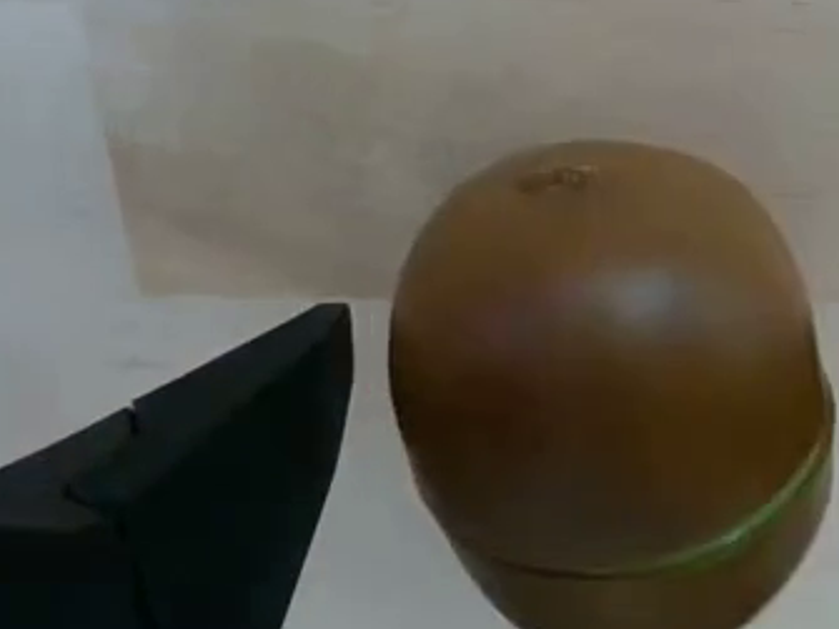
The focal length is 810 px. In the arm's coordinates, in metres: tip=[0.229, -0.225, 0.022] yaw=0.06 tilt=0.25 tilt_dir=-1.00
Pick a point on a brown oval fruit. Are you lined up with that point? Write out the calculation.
Brown oval fruit: at (612, 397)
Where the gripper would land: (611, 341)
Gap right in the picture ≈ -0.004 m
Gap up in the picture ≈ 0.009 m (measured parallel to the ground, though from here the point appears below the landing spot)
Picture right, in the arm's axes = (cos(yaw), sin(yaw)) = (cos(0.06), sin(0.06)) = (0.998, 0.060)
Picture up, in the arm's axes = (-sin(yaw), cos(yaw)) = (-0.060, 0.998)
Move = gap right × picture right + gap up × picture up = -0.004 × (0.998, 0.060) + 0.009 × (-0.060, 0.998) = (-0.005, 0.009) m
Target = tip + move = (0.229, -0.225) + (-0.005, 0.009) = (0.224, -0.216) m
Distance to move = √((-0.005)² + 0.009²) = 0.010 m
Lined up (within 0.02 m)? 0.010 < 0.02, so yes
